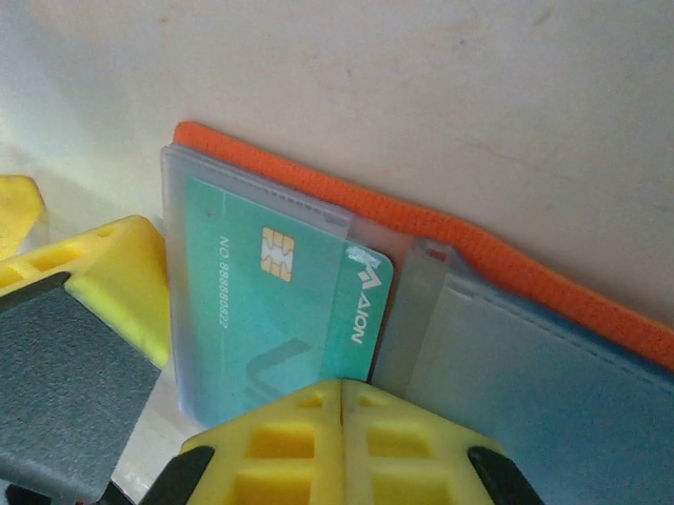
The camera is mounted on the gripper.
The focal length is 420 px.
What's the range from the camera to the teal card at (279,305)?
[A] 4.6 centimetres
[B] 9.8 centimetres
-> B
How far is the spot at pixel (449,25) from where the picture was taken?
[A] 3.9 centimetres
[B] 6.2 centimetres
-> B
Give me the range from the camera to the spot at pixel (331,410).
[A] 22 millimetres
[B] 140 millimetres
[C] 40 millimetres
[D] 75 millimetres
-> D
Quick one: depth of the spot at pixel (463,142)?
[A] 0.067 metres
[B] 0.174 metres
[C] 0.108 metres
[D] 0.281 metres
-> A
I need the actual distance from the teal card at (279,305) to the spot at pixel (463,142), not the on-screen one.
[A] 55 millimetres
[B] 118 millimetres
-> A
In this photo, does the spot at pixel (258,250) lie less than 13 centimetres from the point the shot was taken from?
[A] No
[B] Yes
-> B
